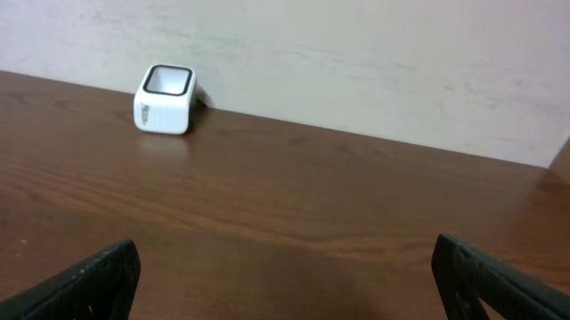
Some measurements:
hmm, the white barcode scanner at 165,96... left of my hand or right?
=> From what I can see, left.
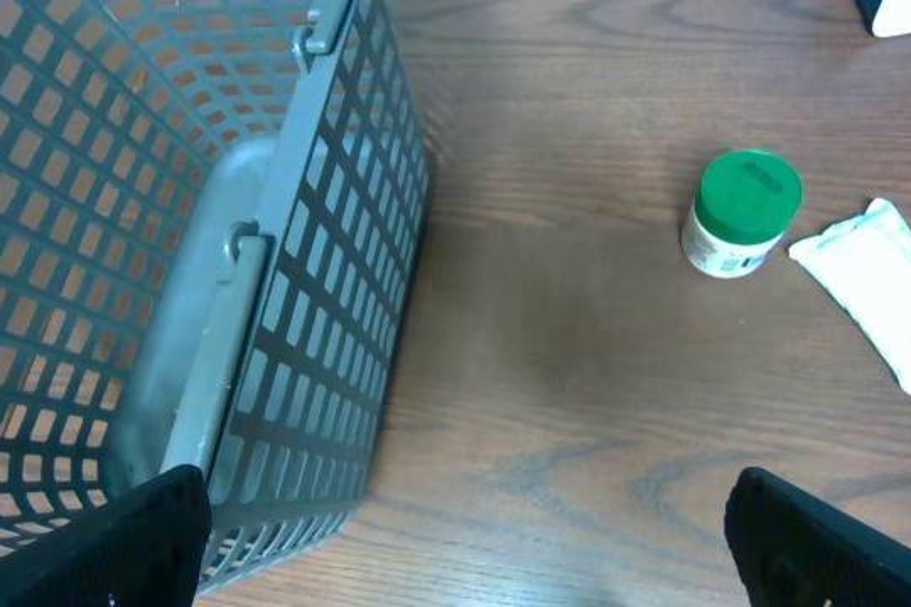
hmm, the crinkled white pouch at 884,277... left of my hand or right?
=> From what I can see, right.
